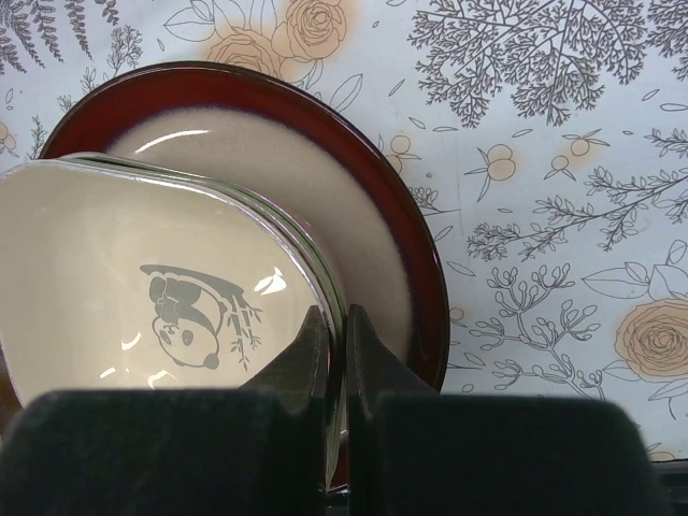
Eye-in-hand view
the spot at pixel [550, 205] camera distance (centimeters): 17.7
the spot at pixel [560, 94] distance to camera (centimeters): 16.3
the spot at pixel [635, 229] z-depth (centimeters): 17.2
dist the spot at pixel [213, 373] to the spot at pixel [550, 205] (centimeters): 16.3
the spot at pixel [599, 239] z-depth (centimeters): 17.6
